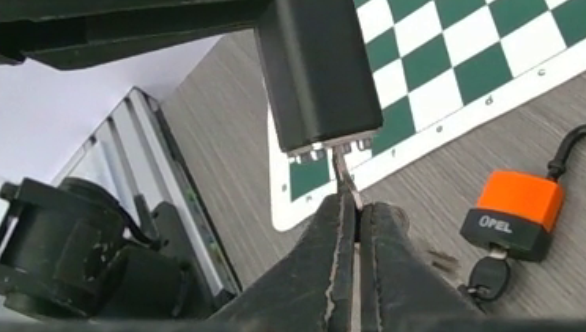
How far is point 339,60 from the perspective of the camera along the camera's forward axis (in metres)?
0.136

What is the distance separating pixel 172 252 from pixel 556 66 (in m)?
0.331

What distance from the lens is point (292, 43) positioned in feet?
0.443

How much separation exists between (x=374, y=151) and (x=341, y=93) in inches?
13.30

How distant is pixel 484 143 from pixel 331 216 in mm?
302

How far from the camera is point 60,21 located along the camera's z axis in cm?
17.1

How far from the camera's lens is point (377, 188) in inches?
17.86

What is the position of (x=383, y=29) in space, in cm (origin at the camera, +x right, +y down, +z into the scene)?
(7.1, -10.7, 52.3)

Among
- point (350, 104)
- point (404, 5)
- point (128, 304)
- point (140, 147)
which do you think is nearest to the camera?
point (350, 104)

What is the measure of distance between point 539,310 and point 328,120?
0.248 meters

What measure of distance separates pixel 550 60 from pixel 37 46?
12.47 inches

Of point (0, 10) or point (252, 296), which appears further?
point (0, 10)

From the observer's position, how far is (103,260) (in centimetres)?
46.1

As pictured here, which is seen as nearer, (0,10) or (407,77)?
(0,10)

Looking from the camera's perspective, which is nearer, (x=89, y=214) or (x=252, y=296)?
(x=252, y=296)

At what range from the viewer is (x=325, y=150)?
141mm

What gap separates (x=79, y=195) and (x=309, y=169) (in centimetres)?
15.9

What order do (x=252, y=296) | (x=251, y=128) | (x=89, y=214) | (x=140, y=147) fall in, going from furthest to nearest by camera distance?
(x=140, y=147) → (x=251, y=128) → (x=89, y=214) → (x=252, y=296)

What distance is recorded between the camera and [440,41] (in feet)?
1.554

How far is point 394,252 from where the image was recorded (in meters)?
0.106

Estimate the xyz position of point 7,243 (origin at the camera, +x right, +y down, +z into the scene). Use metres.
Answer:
(-0.171, 0.046, 0.436)

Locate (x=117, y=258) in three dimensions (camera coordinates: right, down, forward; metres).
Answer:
(-0.116, 0.062, 0.476)

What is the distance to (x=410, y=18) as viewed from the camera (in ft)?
1.661
